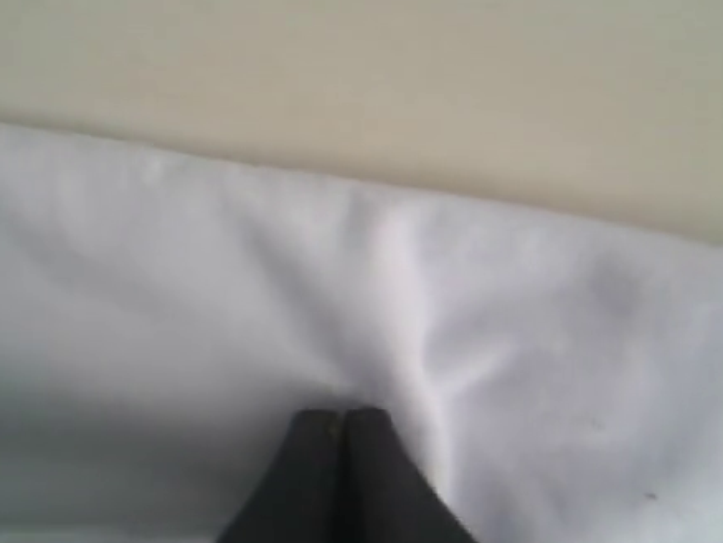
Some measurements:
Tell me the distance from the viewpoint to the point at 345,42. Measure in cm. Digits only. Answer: 12.0
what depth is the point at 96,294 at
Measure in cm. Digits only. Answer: 11.4
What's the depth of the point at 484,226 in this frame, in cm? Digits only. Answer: 12.0
